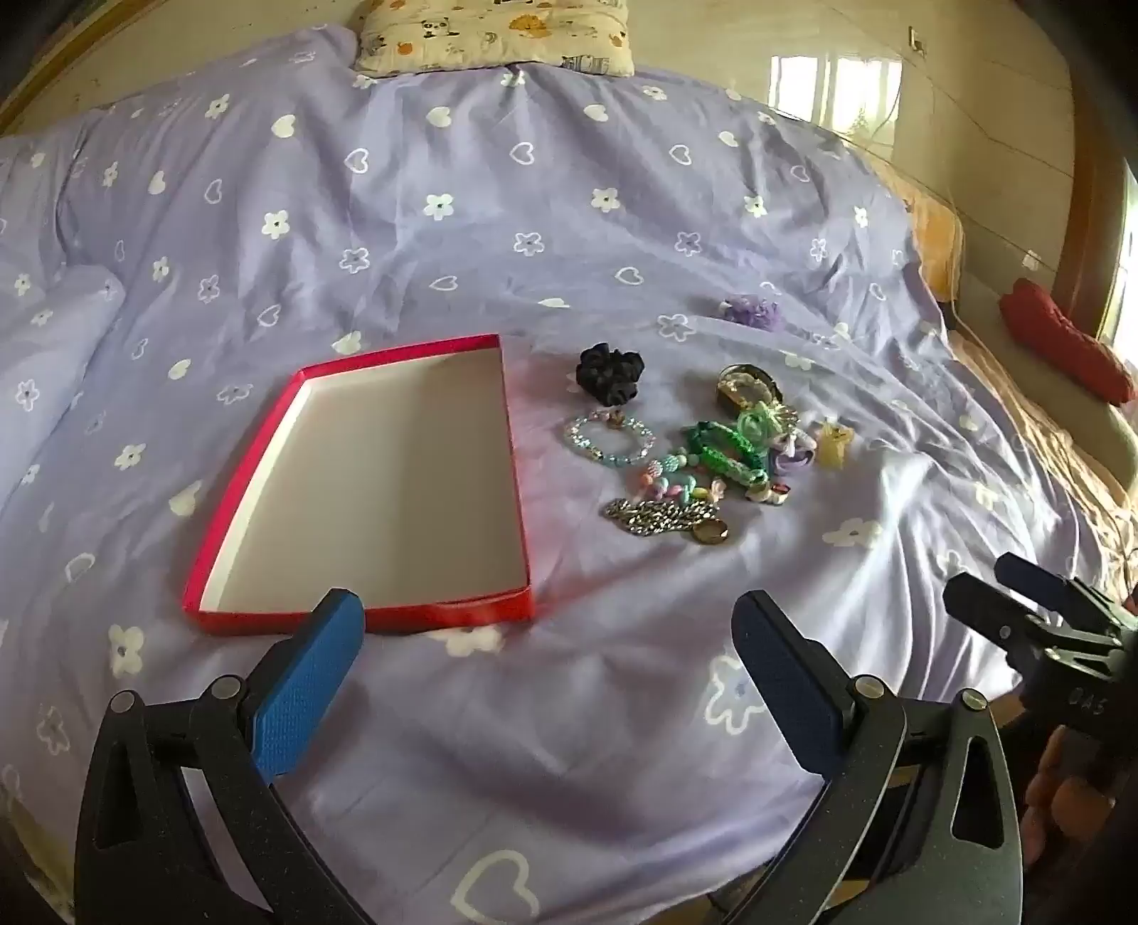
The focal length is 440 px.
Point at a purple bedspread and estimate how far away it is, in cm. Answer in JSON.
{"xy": [570, 712], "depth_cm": 15.6}
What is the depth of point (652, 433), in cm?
33.7
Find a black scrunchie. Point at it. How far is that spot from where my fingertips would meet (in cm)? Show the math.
Where the fingertips would meet: pixel (547, 583), depth ≈ 13.1 cm
Black scrunchie: pixel (610, 372), depth ≈ 36.6 cm
Forward = object depth − fingertip depth = 36.6 − 13.1 = 23.5 cm
Right of the fingertips ≈ 5.3 cm
Down from the fingertips ≈ -11.7 cm
Total distance = √(forward² + right² + down²) = √(23.5² + 5.3² + (-11.7)²) = 26.8 cm
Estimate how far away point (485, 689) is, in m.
0.158
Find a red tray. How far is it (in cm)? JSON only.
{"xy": [214, 548], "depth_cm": 22.7}
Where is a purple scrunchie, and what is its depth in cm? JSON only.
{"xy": [751, 314], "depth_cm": 47.0}
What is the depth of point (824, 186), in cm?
53.7
